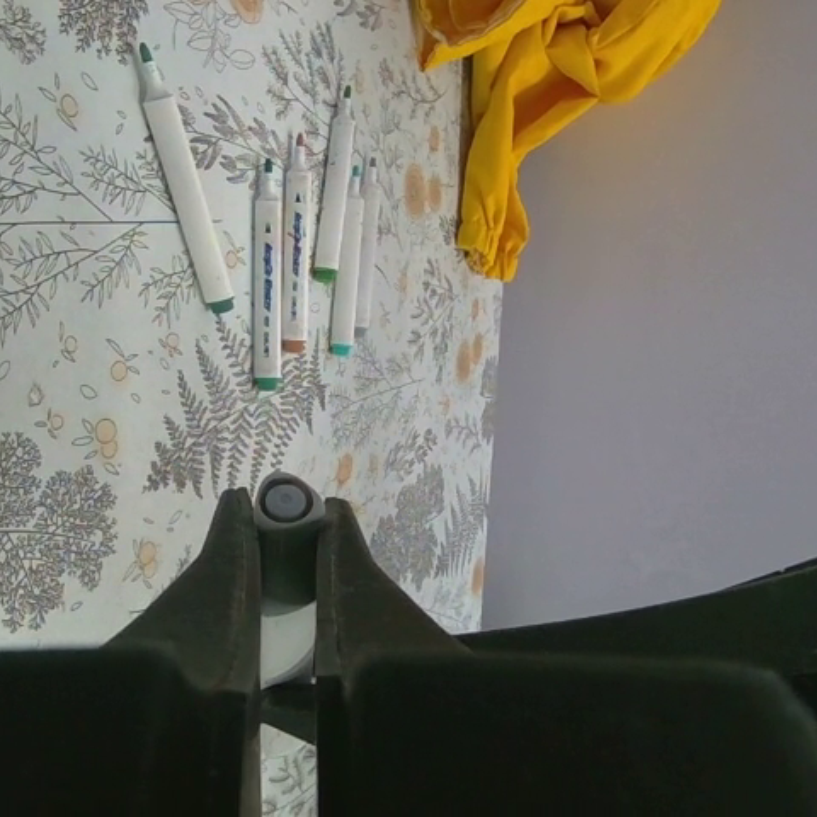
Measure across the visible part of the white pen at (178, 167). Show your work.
Actual size ≈ 11.0 cm
Opposite edges: (141, 47), (223, 312)
Size in the image = √((223 − 141)² + (312 − 47)²) = 277 px
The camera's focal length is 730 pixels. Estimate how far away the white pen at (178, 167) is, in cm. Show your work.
Depth = focal length × actual size / size in the image = 730 × 11.0 / 277 = 29.0 cm
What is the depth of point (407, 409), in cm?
55.3
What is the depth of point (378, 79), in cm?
45.9
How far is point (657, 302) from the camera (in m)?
0.709
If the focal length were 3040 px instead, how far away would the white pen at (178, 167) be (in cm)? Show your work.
Depth = focal length × actual size / size in the image = 3040 × 11.0 / 277 = 120.7 cm
